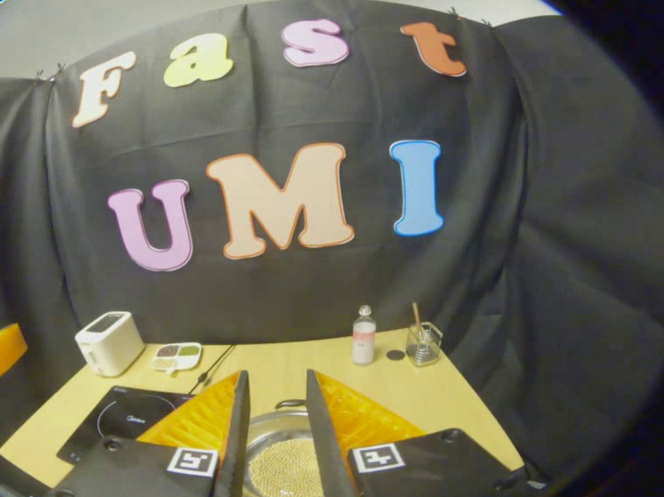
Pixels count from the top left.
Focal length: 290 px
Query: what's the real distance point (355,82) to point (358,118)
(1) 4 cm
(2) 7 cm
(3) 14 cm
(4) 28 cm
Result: 3
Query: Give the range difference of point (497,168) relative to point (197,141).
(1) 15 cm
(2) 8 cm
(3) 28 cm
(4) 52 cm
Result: 1
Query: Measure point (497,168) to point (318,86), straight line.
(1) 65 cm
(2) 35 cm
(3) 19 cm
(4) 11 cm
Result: 1
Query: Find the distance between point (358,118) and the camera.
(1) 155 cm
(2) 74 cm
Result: 2
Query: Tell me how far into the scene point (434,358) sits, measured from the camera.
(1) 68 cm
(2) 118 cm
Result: 1
